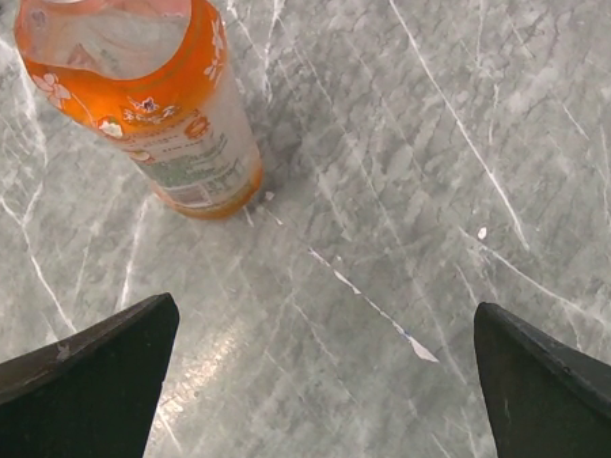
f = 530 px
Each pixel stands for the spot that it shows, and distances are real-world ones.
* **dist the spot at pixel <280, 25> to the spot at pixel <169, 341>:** 11 in
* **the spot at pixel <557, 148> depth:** 14 in
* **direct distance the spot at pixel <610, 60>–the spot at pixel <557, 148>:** 3 in
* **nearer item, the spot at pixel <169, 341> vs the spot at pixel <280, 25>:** the spot at pixel <169, 341>
